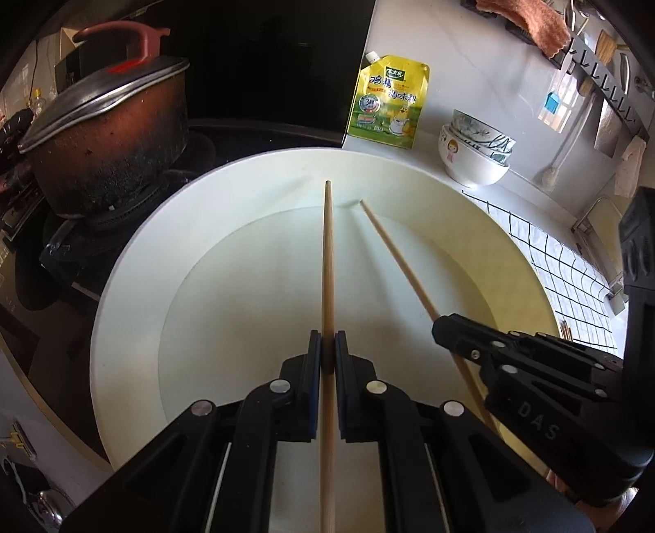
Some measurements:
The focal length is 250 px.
Camera distance of the point at (247, 297) in cm?
I'd estimate 16.4cm.
Camera distance of the point at (416, 98) in cm?
I'd estimate 34.7cm.
Camera distance of the point at (484, 294) in cm?
I'd estimate 20.0cm.
Camera distance of the point at (178, 377) in cm?
I'd estimate 12.4cm.
Camera distance of the point at (395, 483) in cm?
I'd estimate 4.0cm.
Camera distance of the point at (155, 315) in cm?
I'd estimate 13.1cm.
how far apart the point at (416, 98) and the point at (247, 297)
Give it in cm.
They're about 43.6cm apart.
I want to know how far the point at (368, 282) is from the camera. Give it in cm.
It's 18.7cm away.
